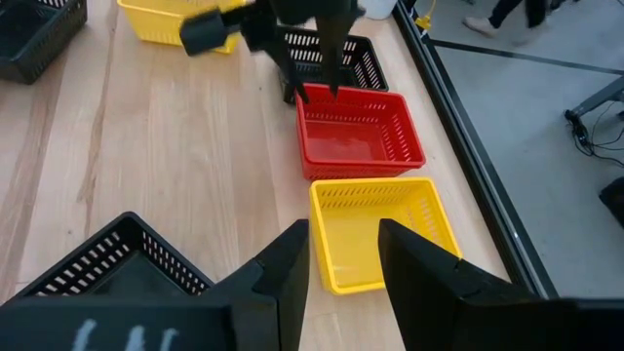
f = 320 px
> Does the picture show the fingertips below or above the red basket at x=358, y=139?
Below
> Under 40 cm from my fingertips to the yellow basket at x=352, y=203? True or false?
True
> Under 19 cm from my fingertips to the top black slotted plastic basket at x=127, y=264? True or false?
False
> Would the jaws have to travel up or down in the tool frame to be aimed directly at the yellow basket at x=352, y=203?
Down
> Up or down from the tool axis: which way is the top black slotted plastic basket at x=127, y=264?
Down
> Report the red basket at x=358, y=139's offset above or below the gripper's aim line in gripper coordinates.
5.0 cm down
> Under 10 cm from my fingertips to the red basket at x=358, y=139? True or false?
False
